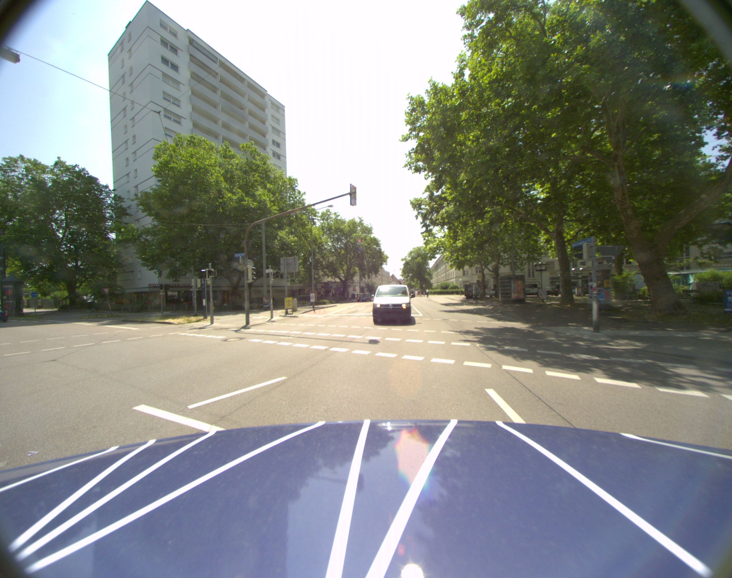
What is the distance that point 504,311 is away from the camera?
18629mm

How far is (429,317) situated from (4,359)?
55.6 feet

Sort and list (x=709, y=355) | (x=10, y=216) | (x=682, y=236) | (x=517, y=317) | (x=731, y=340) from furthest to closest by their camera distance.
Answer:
(x=10, y=216)
(x=682, y=236)
(x=517, y=317)
(x=731, y=340)
(x=709, y=355)

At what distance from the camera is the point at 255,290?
5311 cm

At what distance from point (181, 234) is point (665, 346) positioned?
3438 centimetres

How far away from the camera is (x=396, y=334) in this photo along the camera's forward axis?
32.7 feet

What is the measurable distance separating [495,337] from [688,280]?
88.7 ft

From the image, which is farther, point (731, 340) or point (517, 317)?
point (517, 317)

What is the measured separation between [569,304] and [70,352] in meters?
26.8

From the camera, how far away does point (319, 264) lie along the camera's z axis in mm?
51095

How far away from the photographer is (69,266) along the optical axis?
35.4 metres

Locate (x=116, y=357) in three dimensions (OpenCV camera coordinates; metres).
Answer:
(-7.33, 1.92, 7.52)

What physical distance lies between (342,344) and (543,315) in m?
12.9

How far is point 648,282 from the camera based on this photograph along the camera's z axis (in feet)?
38.6

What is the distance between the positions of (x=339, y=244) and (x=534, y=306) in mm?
36181

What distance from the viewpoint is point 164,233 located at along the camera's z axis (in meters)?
27.3

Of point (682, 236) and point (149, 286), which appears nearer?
point (682, 236)

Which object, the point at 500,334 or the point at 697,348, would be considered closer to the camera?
the point at 697,348

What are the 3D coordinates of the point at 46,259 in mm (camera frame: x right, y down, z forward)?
(-45791, -4621, 36707)

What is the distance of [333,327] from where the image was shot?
12493 millimetres

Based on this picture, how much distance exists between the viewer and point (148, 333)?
12683 mm

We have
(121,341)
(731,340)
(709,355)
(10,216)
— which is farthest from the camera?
(10,216)

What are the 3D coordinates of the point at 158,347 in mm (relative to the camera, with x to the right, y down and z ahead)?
(-7225, 1931, 8867)
